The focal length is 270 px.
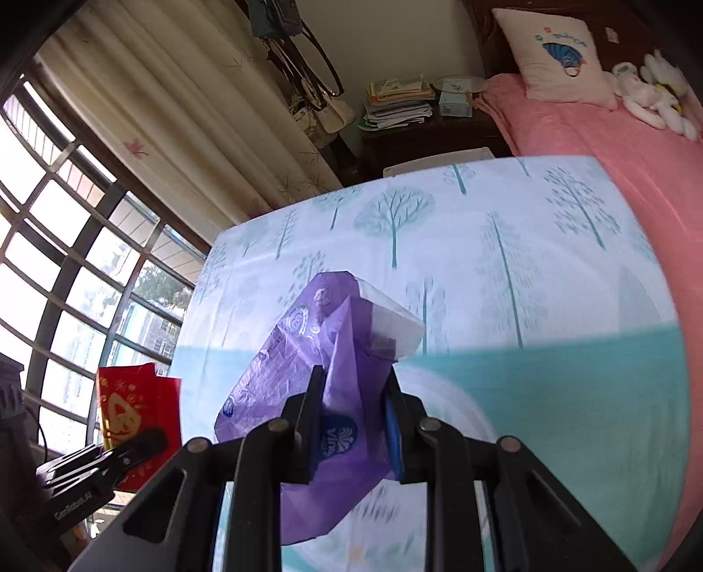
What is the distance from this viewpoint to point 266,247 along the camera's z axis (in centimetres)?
37.8

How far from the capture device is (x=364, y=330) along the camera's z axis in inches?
4.06

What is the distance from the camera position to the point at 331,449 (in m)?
0.093

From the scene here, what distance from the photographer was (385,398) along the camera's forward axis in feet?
0.318

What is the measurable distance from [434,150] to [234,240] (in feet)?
2.200

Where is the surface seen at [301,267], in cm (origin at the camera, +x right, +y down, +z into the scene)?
(-6.3, -4.3, 32.4)

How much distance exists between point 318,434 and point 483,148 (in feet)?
2.735

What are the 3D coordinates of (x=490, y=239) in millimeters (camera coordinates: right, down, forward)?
(135, -62, 234)

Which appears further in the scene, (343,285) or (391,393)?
(343,285)

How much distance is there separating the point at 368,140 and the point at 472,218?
709mm

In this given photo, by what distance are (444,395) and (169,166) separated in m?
0.617

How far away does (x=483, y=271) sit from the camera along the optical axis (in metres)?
0.223

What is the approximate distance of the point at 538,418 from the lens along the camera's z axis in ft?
0.492

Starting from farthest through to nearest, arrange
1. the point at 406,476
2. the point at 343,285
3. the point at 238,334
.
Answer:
the point at 238,334
the point at 343,285
the point at 406,476

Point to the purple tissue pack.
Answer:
[307,378]

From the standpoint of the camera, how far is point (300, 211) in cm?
38.5

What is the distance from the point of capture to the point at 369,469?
0.096 m

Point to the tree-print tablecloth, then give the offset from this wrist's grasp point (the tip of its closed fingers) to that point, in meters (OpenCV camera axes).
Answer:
[505, 273], offset (0.136, -0.062, 0.084)

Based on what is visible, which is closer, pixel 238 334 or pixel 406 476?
pixel 406 476
